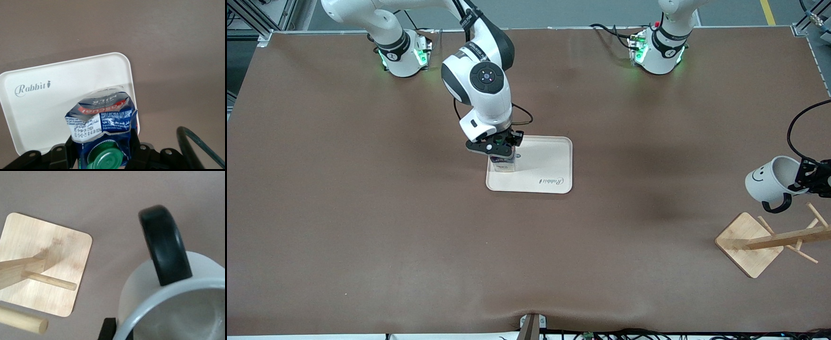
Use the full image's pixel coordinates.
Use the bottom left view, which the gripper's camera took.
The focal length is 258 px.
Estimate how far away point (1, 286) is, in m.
0.283
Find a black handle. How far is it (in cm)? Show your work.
Pixel: (164, 245)
Edge pixels: (153, 206), (177, 280)
Apparent span = √((177 − 153)² + (280 − 206)²) = 78 px
Real span ≈ 3.9 cm
Distance = focal length × real span / apparent span = 258 × 3.9 / 78 = 12.9 cm
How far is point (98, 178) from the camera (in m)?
0.495
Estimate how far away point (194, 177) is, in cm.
51.3
